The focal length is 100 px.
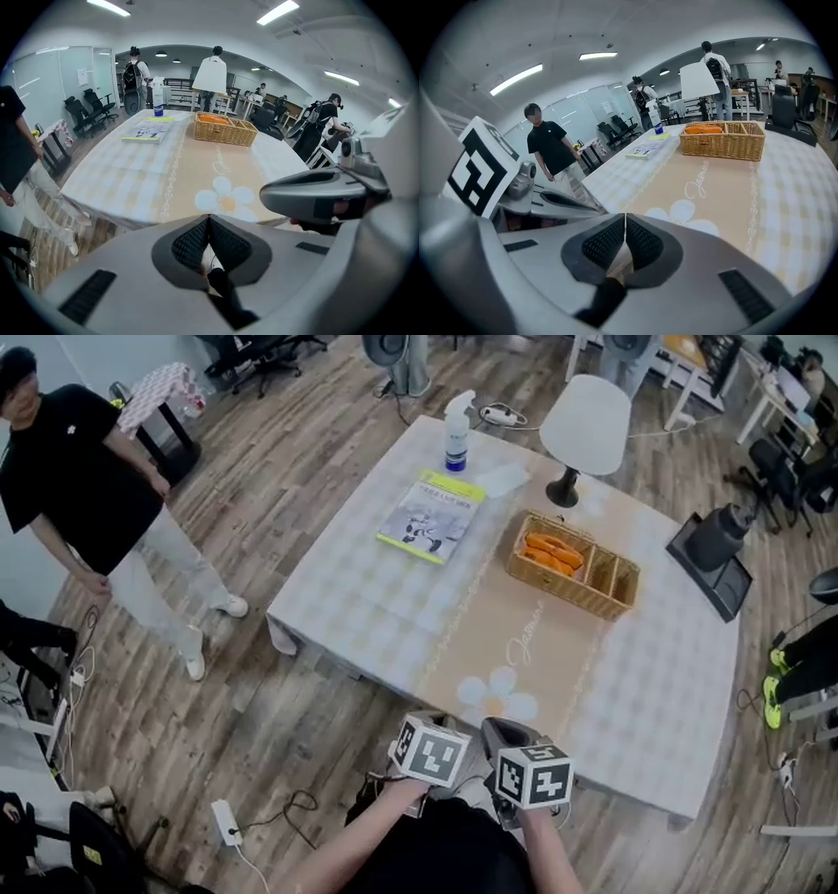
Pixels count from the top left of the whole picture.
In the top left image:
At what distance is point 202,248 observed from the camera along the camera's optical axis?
0.086 metres

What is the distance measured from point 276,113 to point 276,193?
340.9cm

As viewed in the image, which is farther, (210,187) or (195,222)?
(210,187)

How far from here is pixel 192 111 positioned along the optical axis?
2422 millimetres

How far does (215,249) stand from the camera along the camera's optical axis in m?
0.087

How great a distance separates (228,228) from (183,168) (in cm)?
25.3

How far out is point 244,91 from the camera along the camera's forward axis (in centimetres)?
451.1

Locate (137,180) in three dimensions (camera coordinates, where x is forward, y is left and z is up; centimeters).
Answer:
(24.2, 20.1, -3.8)

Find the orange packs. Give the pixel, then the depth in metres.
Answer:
(213, 119), 0.428 metres

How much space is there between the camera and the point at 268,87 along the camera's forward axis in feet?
12.827

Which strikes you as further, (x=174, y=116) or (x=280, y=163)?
(x=174, y=116)

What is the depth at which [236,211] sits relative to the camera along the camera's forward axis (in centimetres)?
23.9

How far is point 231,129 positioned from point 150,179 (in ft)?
1.209

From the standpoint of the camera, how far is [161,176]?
0.887ft

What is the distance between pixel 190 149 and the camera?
0.386 meters

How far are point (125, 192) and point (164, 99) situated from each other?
329.5 cm

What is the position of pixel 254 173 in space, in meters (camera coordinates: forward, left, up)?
(0.352, -0.172, -0.024)

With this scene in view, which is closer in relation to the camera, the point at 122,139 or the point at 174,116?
the point at 122,139

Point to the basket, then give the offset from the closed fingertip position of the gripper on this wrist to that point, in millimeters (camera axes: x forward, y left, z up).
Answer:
(224, 131), offset (313, -61, 212)
